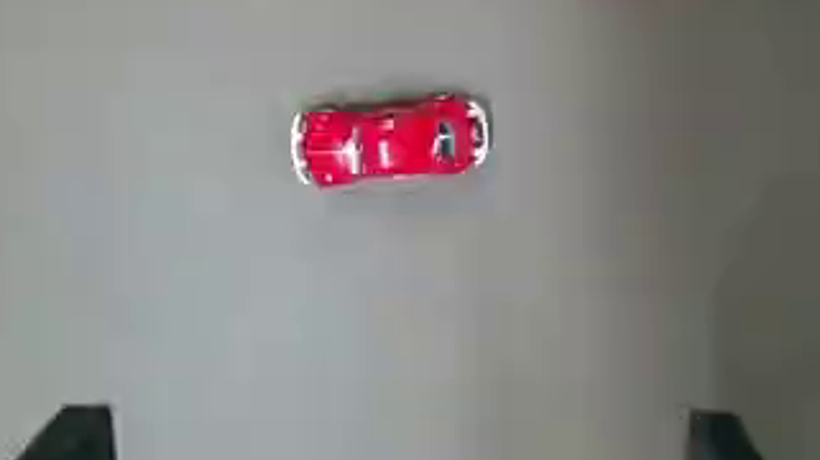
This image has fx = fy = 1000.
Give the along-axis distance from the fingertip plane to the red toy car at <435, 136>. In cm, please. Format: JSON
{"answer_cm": 42.4}
